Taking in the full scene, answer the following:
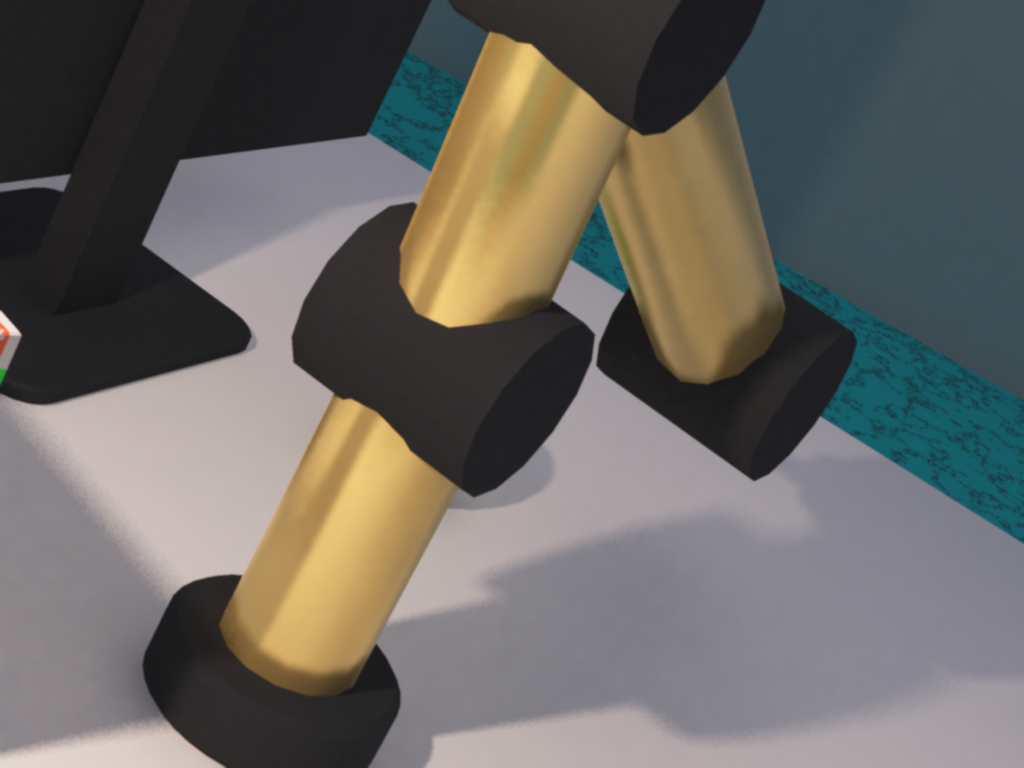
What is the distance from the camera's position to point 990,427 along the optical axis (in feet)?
13.206

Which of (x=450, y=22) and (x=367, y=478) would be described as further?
(x=450, y=22)

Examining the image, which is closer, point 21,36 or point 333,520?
point 333,520

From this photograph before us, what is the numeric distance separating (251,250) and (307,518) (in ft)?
1.740

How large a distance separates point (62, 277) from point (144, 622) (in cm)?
26.0

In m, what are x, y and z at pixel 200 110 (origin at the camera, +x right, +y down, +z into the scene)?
(-0.167, -0.147, 1.229)

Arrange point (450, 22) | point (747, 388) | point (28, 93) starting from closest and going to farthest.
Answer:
point (747, 388), point (28, 93), point (450, 22)

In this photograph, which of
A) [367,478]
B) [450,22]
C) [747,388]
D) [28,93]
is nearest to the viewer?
[367,478]

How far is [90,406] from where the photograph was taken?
1.183 metres

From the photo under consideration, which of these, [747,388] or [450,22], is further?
[450,22]

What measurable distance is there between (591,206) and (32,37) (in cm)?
35.6

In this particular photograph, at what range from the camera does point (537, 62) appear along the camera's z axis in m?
0.845

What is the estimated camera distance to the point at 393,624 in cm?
113.4

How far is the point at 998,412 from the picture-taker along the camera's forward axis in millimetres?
4123

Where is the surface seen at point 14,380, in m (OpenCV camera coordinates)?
(-0.249, -0.002, 1.149)

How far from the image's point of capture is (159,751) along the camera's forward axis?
95.6 centimetres

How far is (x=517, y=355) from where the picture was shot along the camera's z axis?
0.892 m

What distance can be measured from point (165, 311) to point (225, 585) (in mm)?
311

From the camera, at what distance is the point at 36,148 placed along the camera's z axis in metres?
1.169

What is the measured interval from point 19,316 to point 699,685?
1.350ft

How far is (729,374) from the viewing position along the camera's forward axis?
1052 mm

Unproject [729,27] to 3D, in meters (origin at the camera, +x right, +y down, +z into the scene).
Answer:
(0.081, -0.133, 0.856)

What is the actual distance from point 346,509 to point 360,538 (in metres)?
0.013
